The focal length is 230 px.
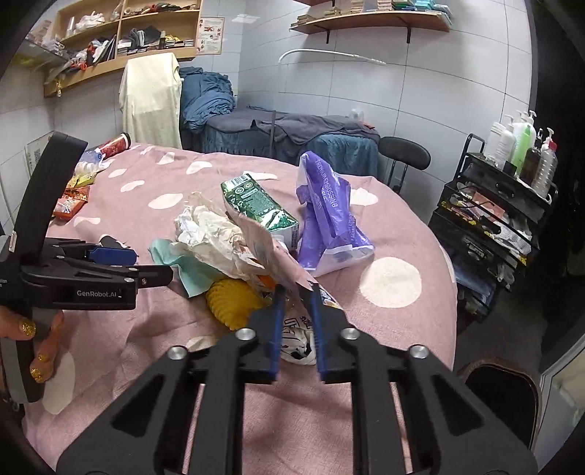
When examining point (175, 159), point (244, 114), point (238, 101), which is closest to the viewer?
point (175, 159)

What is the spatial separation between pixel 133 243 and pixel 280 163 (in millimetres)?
365

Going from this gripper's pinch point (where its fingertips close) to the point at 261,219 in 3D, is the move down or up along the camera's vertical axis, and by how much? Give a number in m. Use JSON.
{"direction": "up", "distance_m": 0.055}

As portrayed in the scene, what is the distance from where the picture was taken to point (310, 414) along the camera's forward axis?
11.1 centimetres

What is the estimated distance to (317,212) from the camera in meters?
0.225

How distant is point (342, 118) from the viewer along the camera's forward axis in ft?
3.582

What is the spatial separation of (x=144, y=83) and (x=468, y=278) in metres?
2.048

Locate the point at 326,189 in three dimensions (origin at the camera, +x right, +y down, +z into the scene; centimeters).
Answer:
(3.0, -4.6, 21.9)

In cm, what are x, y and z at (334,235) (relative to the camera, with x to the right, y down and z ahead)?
(3.3, -0.1, 19.8)

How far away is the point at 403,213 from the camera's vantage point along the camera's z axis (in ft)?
1.062

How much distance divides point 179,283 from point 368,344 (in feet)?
0.673

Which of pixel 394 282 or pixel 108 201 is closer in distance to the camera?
pixel 394 282

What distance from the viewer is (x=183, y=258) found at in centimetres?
20.2

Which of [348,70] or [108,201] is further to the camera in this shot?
[348,70]

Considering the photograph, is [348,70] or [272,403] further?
[348,70]

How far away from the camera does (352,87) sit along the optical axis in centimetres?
124.1

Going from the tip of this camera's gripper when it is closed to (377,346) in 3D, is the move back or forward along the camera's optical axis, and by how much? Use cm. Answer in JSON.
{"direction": "back", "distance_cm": 6.0}

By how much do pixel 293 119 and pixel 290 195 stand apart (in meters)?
0.795

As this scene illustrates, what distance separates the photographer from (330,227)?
20.3 cm

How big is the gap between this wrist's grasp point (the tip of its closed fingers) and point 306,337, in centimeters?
3.1

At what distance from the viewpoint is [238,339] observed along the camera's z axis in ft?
0.245

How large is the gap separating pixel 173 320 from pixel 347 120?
1.198 m

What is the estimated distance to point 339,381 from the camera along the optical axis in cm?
6.5

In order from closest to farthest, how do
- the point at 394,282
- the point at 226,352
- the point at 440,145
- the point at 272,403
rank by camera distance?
the point at 226,352 → the point at 272,403 → the point at 394,282 → the point at 440,145

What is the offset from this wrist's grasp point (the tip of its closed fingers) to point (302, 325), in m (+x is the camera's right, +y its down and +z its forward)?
(0.002, 0.021, 0.008)

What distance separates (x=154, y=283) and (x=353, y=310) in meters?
0.177

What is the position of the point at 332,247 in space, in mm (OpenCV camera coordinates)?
(31, 10, 196)
